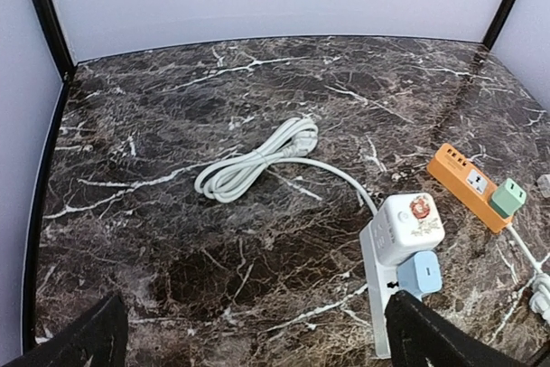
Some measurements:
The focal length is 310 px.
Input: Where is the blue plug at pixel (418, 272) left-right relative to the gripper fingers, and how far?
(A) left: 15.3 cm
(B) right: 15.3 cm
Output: B
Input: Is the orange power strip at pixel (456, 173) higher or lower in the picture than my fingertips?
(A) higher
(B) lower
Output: A
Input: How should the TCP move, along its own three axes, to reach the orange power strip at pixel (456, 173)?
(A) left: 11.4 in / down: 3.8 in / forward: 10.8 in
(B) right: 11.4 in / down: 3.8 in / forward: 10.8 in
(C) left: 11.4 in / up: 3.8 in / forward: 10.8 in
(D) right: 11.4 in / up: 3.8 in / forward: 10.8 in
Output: B
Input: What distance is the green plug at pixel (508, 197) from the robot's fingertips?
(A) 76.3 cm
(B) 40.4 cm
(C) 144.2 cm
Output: B
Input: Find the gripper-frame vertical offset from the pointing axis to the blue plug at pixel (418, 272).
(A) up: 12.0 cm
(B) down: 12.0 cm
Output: B
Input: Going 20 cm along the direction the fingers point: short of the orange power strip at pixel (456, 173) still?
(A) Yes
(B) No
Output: A
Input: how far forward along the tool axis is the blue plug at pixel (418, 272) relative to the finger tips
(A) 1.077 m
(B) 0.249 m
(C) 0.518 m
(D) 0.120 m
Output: D
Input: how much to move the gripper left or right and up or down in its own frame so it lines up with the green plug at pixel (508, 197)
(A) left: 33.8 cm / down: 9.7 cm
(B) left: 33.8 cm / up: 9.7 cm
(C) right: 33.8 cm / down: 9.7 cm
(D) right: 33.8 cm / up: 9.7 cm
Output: C
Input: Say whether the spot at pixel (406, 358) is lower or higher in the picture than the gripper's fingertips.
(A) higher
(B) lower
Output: B
